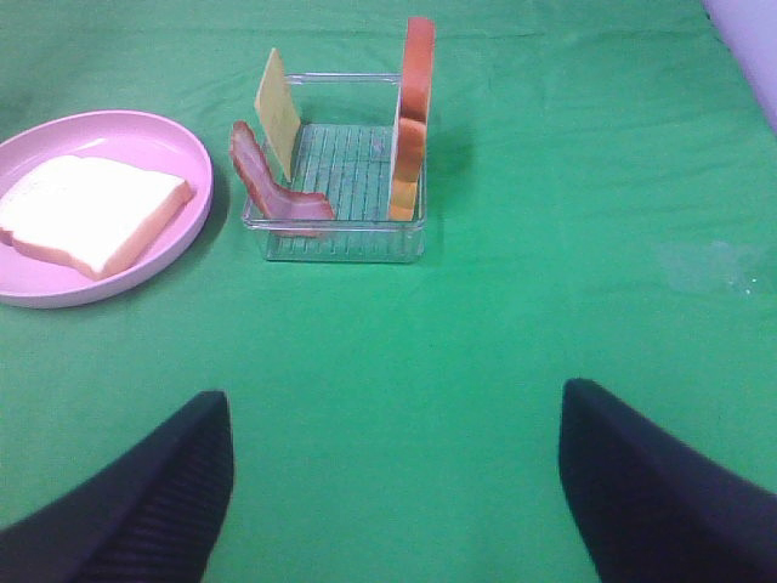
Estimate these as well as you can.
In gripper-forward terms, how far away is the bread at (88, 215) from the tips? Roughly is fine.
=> Close to 36 centimeters.
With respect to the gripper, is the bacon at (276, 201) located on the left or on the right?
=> left
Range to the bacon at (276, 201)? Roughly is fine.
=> 49 centimeters or so.
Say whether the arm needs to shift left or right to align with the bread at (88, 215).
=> Left.
